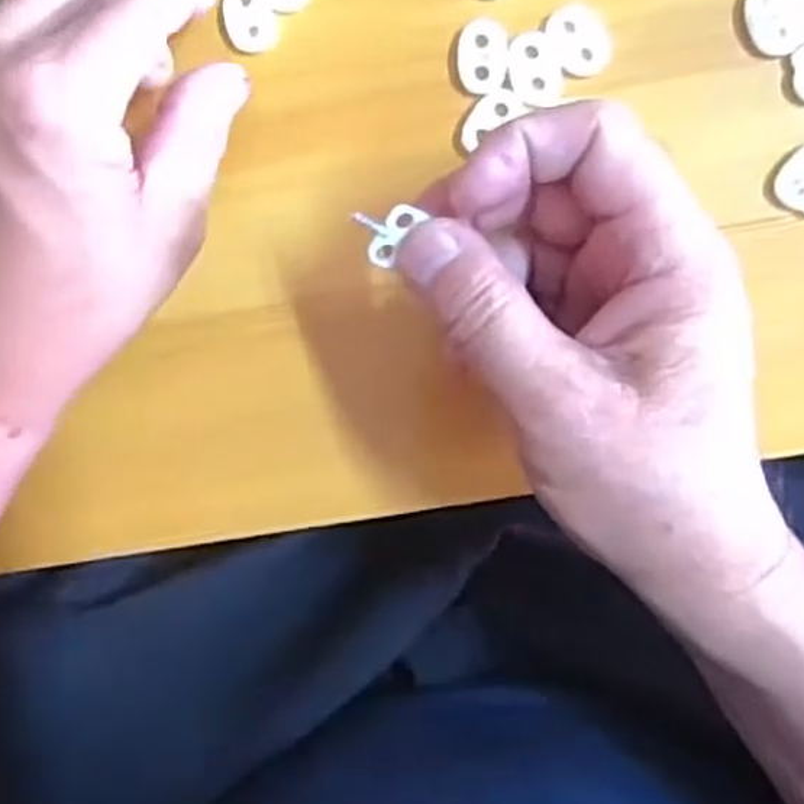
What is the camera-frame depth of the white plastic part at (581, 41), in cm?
31.6
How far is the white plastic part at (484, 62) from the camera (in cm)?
31.9
